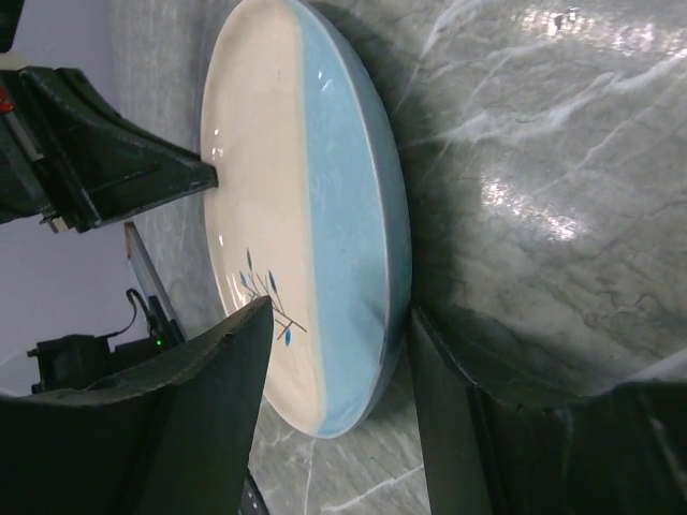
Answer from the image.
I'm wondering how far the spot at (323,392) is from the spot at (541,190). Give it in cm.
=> 13.8
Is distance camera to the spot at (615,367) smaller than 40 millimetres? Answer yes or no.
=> No
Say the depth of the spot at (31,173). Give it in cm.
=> 25.1
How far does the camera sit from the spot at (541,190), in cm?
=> 10.8
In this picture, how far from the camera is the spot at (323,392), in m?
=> 0.200
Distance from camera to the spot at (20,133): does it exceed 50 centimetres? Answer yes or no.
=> No
